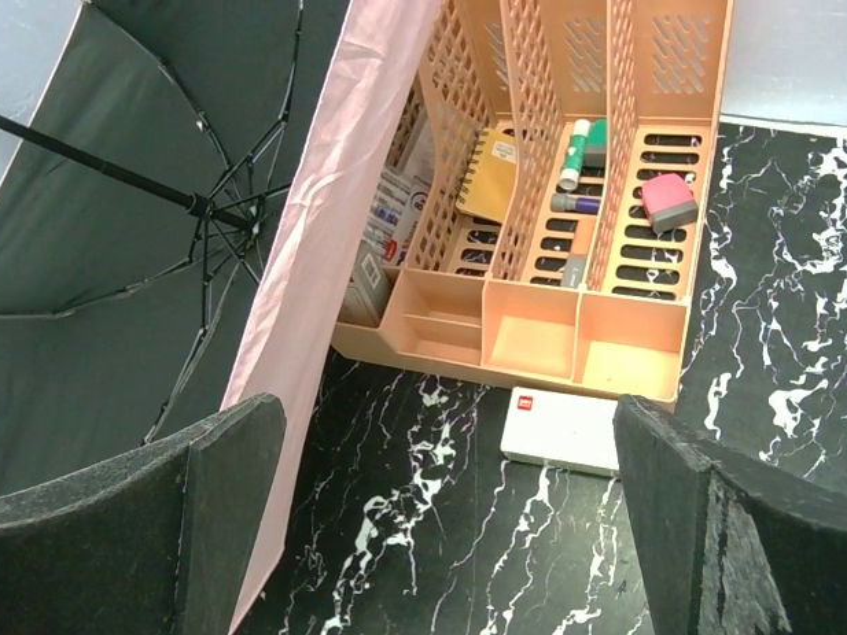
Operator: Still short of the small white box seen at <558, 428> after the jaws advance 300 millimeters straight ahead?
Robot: No.
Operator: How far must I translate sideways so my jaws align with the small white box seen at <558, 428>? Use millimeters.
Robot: right: 77
